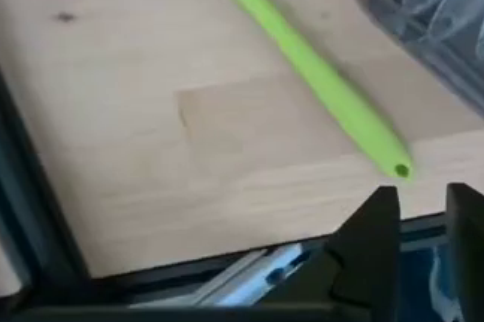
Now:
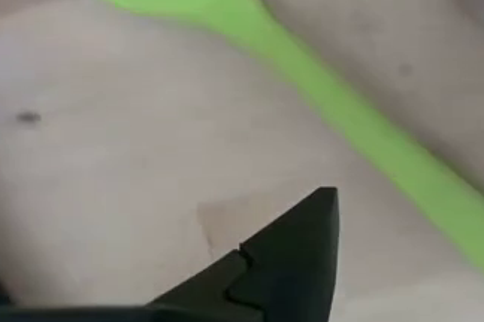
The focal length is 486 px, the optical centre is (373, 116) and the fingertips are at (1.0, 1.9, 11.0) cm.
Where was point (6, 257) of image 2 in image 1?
[33, 116]
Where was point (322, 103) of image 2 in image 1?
[269, 29]
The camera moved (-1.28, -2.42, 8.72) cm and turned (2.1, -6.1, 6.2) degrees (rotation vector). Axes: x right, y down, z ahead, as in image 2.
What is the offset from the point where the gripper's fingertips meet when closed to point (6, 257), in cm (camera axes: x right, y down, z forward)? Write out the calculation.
In image 1: (33, 116)
Lens distortion: small
Corrected for the turn = (33, 116) rotated by (-2.1, 6.1, -6.2) degrees = (107, 165)
Shift in x = 107 − 6 = 101 px
Pixels from centre = 107 − 373 = -266 px
Depth = (focal length × move right − pixels from centre × move ahead) ÷ shift = (486 × (-1.28) − (-266) × 8.72) ÷ 101 = (-622.08 − (-2319.52)) ÷ 101 = 1697.44 ÷ 101 = 16.8 cm
Right of the camera ≈ -12.9 cm
Down from the camera ≈ 4.9 cm
From the fingertips = (right, down, depth) − fingertips = (-12.9, 4.9, 16.8) − (1.0, 1.9, 11.0) = (-13.9, 3.0, 5.8) cm
Would the fingertips close on that exact spot? no
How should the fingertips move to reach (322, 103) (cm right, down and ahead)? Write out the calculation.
In image 1: (269, 29)
Lens distortion: small
Corrected for the turn = (269, 29) rotated by (-2.1, 6.1, -6.2) degrees = (315, 57)
Shift in y = 57 − 103 = -46 px
Pixels from centre = 57 − 116 = -59 px
Depth = (focal length × move down − pixels from centre × move ahead) ÷ shift = (486 × (-2.42) − (-59) × 8.72) ÷ (-46) = (-1176.12 − (-514.48)) ÷ (-46) = -661.64 ÷ (-46) = 14.4 cm
Right of the camera = (x − centre x) × depth ÷ focal length = (322 − 373) × 14.4 ÷ 486 = -1.5 cm
Down from the camera = (y − centre y) × depth ÷ focal length = (103 − 116) × 14.4 ÷ 486 = -0.4 cm
From the fingertips = (right, down, depth) − fingertips = (-1.5, -0.4, 14.4) − (1.0, 1.9, 11.0) = (-2.5, -2.3, 3.4) cm
Would the fingertips close on that exact spot? no
